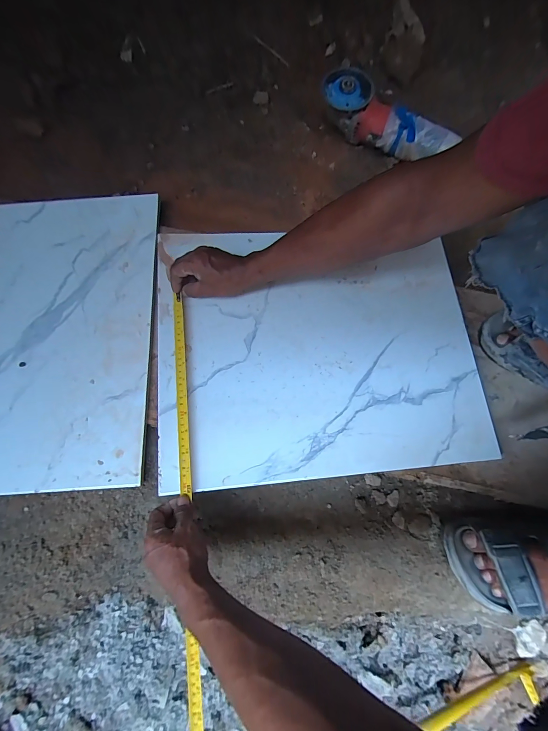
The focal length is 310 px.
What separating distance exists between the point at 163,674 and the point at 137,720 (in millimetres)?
89

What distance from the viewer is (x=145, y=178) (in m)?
0.613

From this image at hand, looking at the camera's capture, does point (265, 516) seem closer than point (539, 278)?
No

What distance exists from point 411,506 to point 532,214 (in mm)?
395

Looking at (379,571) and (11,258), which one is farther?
(11,258)

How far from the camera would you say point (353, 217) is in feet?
1.085

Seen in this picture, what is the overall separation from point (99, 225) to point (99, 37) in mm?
482

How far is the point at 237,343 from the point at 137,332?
0.529 ft

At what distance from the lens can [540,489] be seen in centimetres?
46.3

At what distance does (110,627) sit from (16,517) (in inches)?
8.35

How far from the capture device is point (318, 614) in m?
0.429

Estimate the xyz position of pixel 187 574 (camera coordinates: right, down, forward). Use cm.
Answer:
(-9.0, 21.5, 32.1)

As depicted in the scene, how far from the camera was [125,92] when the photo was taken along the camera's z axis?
0.684 m

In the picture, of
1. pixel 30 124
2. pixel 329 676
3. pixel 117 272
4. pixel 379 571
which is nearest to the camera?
pixel 329 676

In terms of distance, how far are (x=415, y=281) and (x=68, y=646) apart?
77.1 centimetres

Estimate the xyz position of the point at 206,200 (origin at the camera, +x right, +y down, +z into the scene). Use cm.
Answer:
(-13.0, -31.9, 60.4)

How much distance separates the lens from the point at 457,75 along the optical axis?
729mm

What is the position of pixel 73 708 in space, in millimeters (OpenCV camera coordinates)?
(-285, 487, 443)

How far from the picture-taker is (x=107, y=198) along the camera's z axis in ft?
1.813

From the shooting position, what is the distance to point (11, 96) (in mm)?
611

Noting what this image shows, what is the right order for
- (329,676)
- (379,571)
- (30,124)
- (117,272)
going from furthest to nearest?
(30,124) → (117,272) → (379,571) → (329,676)

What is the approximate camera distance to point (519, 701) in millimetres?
496

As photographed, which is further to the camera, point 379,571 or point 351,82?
point 351,82
